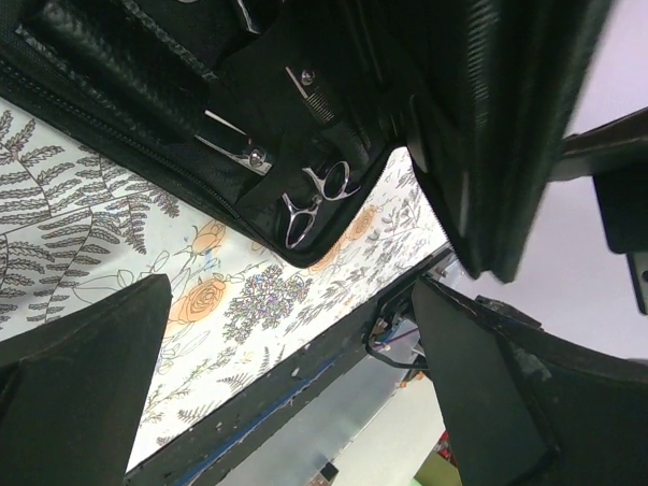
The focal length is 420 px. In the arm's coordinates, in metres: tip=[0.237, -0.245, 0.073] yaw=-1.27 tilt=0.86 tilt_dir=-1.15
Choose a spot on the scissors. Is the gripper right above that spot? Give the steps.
Scissors: pixel (214, 131)
Where the gripper would land: (192, 216)
Offset right in the picture ≈ 0.010 m
Offset up in the picture ≈ 0.040 m
Picture right, in the arm's axes = (cos(yaw), sin(yaw)) = (cos(-1.27), sin(-1.27)) = (0.296, -0.955)
Picture up, in the arm's axes = (-sin(yaw), cos(yaw)) = (0.955, 0.296)
Move = offset right × picture right + offset up × picture up = 0.010 × (0.296, -0.955) + 0.040 × (0.955, 0.296) = (0.041, 0.002) m
Goal = tip + move = (0.237, -0.245) + (0.041, 0.002) = (0.278, -0.243) m
Distance to move = √(0.041² + 0.002²) = 0.041 m
Lined up (within 0.02 m)? 0.041 ≥ 0.02, so no
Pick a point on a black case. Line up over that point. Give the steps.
Black case: pixel (458, 69)
Where the gripper would land: (192, 216)
Offset right in the picture ≈ 0.017 m
Offset up in the picture ≈ 0.082 m
Picture right, in the arm's axes = (cos(yaw), sin(yaw)) = (cos(-1.27), sin(-1.27)) = (0.296, -0.955)
Picture up, in the arm's axes = (-sin(yaw), cos(yaw)) = (0.955, 0.296)
Move = offset right × picture right + offset up × picture up = 0.017 × (0.296, -0.955) + 0.082 × (0.955, 0.296) = (0.083, 0.008) m
Goal = tip + move = (0.237, -0.245) + (0.083, 0.008) = (0.320, -0.237) m
Distance to move = √(0.083² + 0.008²) = 0.083 m
Lined up before the move (within 0.02 m)? 0.083 ≥ 0.02, so no
